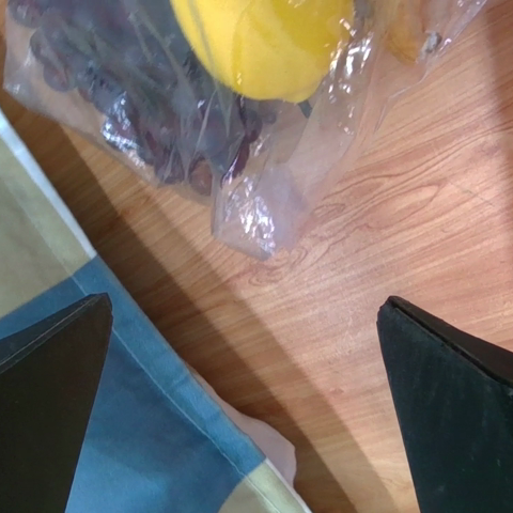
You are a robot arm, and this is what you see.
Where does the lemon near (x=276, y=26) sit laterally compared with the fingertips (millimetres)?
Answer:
right: 12
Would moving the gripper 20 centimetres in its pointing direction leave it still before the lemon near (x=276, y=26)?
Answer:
No
